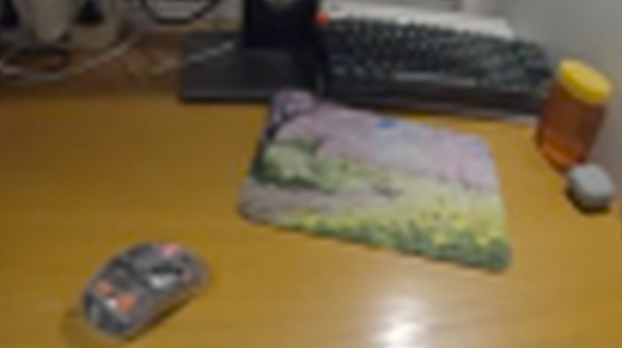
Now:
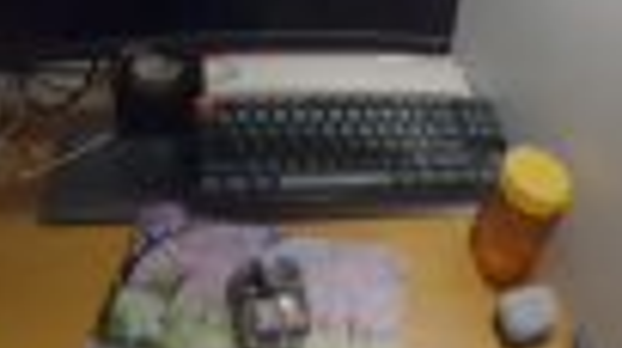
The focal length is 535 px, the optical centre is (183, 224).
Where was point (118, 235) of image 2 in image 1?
[257, 109]
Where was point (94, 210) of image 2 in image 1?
[231, 92]
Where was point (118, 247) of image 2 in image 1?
[259, 117]
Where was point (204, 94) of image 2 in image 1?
[321, 14]
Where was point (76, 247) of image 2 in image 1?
[218, 118]
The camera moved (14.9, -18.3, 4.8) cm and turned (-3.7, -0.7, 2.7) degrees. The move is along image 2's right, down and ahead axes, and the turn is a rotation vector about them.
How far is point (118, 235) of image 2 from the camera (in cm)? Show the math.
In image 1: (257, 109)
Lens distortion: small
With the camera's turn undone = (257, 109) rotated by (3.7, 0.7, -2.7) degrees = (259, 68)
Parallax in y = 68 − 235 = -167 px
Pixels from centre = 68 − 224 = -156 px
Depth = (focal length × move down − pixels from centre × move ahead) / parallax = (535 × (-18.3) − (-156) × 4.8) / (-167) = (-9790.5 − (-748.8)) / (-167) = -9041.7 / (-167) = 54.1 cm
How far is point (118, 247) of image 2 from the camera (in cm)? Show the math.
In image 1: (259, 117)
Lens distortion: small
With the camera's turn undone = (259, 117) rotated by (3.7, 0.7, -2.7) degrees = (261, 77)
Parallax in y = 77 − 247 = -170 px
Pixels from centre = 77 − 224 = -147 px
Depth = (focal length × move down − pixels from centre × move ahead) / parallax = (535 × (-18.3) − (-147) × 4.8) / (-170) = (-9790.5 − (-705.6)) / (-170) = -9084.9 / (-170) = 53.4 cm
